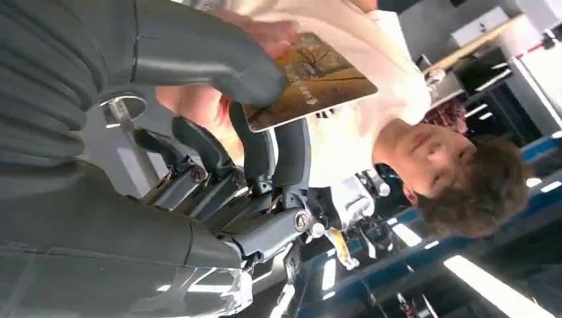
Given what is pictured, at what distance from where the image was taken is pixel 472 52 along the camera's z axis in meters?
2.602

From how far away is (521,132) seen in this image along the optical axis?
15.760 ft

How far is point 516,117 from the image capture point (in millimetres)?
4868

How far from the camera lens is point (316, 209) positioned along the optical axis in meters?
1.990

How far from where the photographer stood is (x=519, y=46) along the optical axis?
2.450 metres

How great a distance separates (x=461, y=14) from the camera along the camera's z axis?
2508mm

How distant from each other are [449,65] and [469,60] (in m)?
0.339

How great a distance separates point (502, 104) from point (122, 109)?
5.824 metres

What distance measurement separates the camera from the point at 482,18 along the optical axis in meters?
2.330

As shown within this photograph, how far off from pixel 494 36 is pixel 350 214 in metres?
1.933

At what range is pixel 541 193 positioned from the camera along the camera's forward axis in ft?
10.094

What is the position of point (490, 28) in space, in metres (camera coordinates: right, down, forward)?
(1.708, -1.092, 2.324)

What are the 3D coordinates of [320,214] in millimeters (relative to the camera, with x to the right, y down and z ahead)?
(267, 371, 1978)

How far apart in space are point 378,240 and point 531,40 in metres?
2.139

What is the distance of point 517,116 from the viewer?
4860 mm

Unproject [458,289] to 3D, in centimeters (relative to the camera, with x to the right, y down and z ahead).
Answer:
(186.5, 135.3, 299.6)
